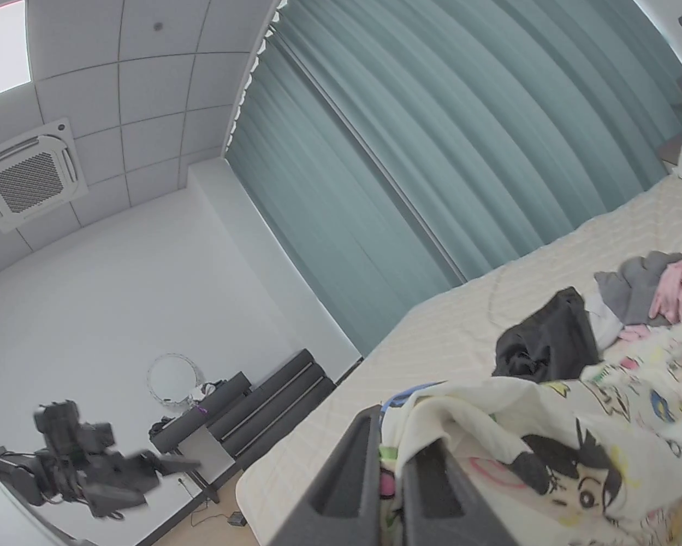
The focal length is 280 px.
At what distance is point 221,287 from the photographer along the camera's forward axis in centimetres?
307.8

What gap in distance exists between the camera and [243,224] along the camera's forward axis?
9.975ft

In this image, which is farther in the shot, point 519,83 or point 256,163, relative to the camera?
point 256,163

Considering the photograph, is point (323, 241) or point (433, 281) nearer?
point (433, 281)

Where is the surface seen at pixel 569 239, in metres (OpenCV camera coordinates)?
(0.919, -0.133, 0.913)

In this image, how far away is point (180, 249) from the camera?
3008 mm

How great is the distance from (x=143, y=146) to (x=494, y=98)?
9.537 feet

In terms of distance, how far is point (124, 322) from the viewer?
2.466 meters

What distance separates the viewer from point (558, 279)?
2.413ft

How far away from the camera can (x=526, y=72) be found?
982mm

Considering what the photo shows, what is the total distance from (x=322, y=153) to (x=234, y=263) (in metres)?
1.646

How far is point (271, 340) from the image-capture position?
3.100 m

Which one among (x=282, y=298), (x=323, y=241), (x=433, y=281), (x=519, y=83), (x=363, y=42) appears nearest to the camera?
(x=519, y=83)

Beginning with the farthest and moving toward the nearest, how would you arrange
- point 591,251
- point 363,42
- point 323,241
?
1. point 323,241
2. point 363,42
3. point 591,251

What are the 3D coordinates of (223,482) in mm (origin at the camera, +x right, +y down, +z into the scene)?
(-1159, 1950, 2250)

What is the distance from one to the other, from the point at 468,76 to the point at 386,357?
4.947ft

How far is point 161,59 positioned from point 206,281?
2.160 metres

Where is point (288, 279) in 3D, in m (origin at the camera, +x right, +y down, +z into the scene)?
(-0.564, 0.066, 3.046)

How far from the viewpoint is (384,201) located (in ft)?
6.356

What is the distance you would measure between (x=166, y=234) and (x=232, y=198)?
869 millimetres

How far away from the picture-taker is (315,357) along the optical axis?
9.396 feet

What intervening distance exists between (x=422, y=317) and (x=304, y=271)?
1802mm

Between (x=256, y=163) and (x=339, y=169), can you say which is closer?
(x=339, y=169)
